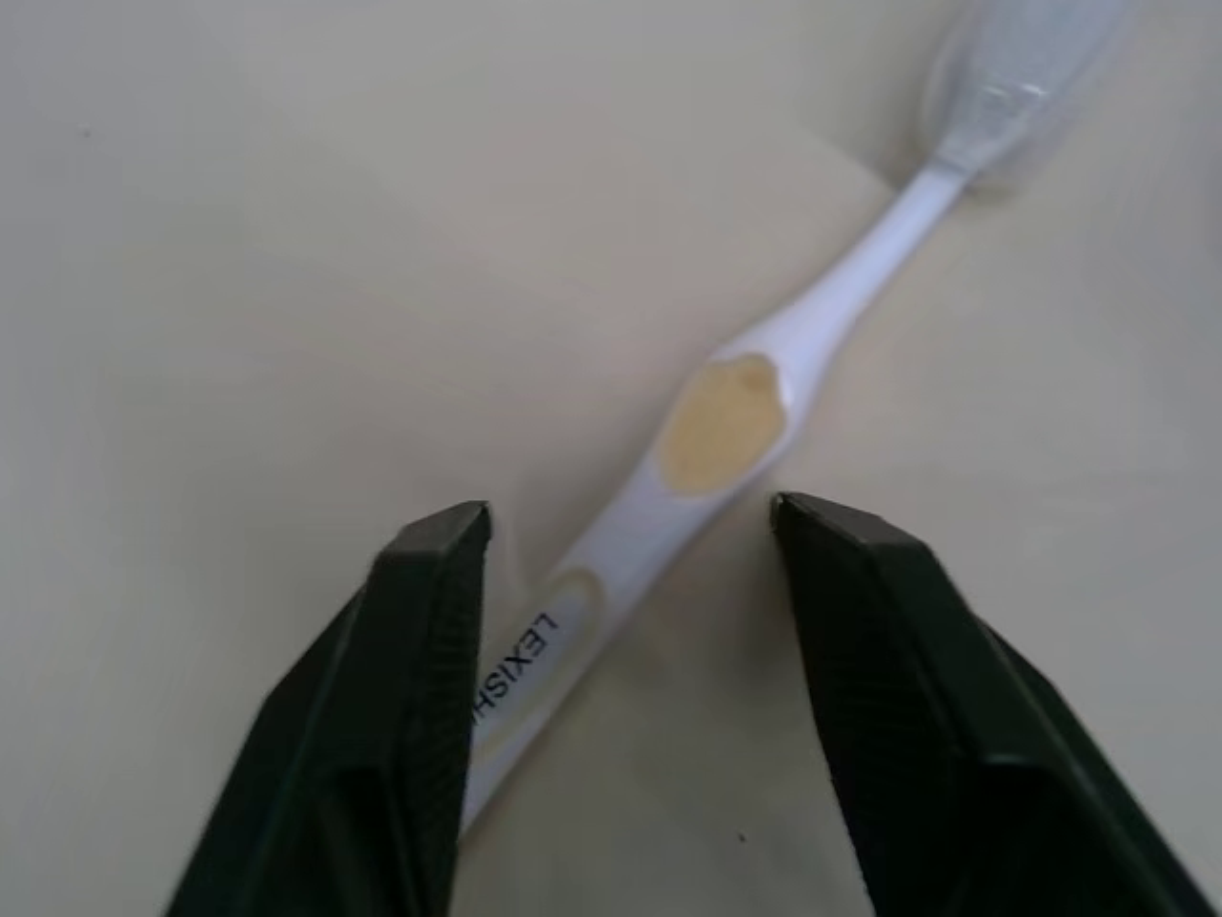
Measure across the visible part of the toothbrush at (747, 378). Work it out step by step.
Real size ≈ 1.5 cm
Edge pixels: (715, 354), (803, 421)
Size in pixels = √((803 - 715)² + (421 - 354)²) = 111 px
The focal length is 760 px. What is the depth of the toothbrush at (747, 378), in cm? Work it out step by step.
Depth = focal length · real size / size in pixels = 760 · 1.5 / 111 = 10.3 cm
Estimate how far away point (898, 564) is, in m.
0.072
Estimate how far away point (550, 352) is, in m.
0.113
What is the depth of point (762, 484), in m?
0.106
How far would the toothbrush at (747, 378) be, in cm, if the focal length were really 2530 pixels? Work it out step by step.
Depth = focal length · real size / size in pixels = 2530 · 1.5 / 111 = 34.2 cm
